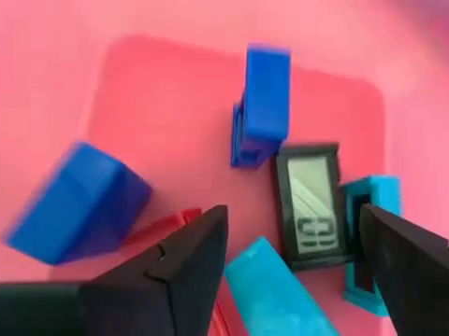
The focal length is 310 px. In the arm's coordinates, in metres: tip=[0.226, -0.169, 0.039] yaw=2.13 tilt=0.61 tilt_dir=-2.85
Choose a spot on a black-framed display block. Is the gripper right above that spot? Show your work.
Black-framed display block: pixel (310, 215)
Going straight down, the gripper lands at: (269, 223)
Error right in the picture ≈ 0.017 m
Error up in the picture ≈ 0.004 m
Picture right, in the arm's axes = (cos(yaw), sin(yaw)) = (cos(2.13), sin(2.13)) = (-0.531, 0.848)
Picture up, in the arm's axes = (-sin(yaw), cos(yaw)) = (-0.848, -0.531)
Move = error right * picture right + error up * picture up = 0.017 * (-0.531, 0.848) + 0.004 * (-0.848, -0.531) = (-0.012, 0.012) m
Goal = tip + move = (0.226, -0.169) + (-0.012, 0.012) = (0.214, -0.157) m
Distance to move = sqrt((-0.012)^2 + 0.012^2) = 0.017 m
Lined up (within 0.02 m)? 0.017 < 0.02, so yes
